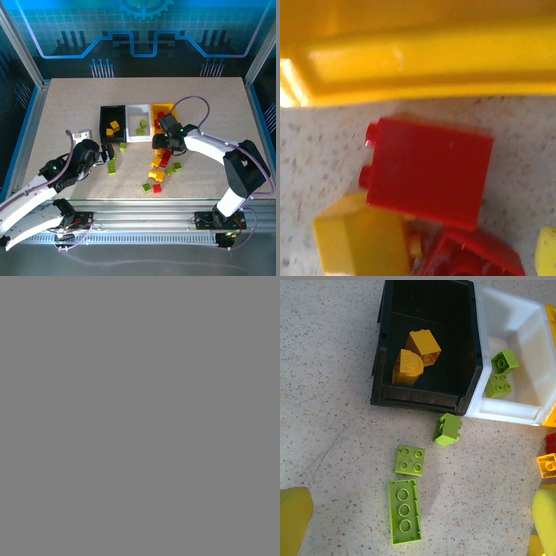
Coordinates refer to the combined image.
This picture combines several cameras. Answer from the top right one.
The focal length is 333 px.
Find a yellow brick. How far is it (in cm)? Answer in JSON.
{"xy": [361, 247], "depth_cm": 12.0}
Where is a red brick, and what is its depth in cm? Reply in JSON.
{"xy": [426, 171], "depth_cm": 11.0}
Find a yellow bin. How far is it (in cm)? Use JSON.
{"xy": [450, 56], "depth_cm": 10.0}
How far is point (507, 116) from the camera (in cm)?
13.4
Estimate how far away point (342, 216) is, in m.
0.119
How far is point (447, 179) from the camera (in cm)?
10.9
